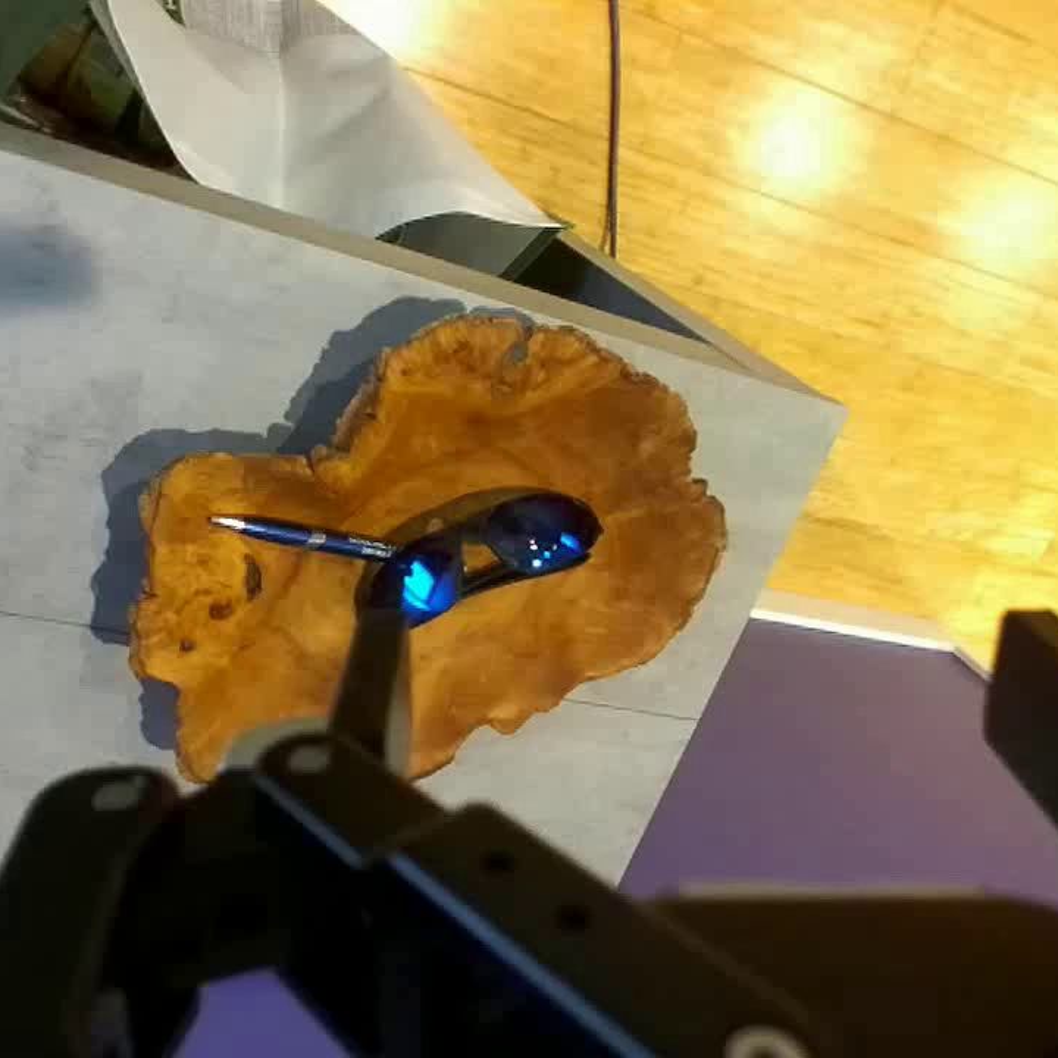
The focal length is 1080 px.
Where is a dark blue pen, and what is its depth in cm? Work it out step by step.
Pixel: (272, 531)
Edges: (210, 520), (394, 553)
Apparent size = sqrt((394 - 210)^2 + (553 - 520)^2) = 187 px
Real size ≈ 9.8 cm
Distance from the camera = focal length * real size / apparent size = 1080 * 9.8 / 187 = 56.6 cm
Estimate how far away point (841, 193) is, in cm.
157.0
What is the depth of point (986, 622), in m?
2.10
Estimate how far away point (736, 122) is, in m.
1.48
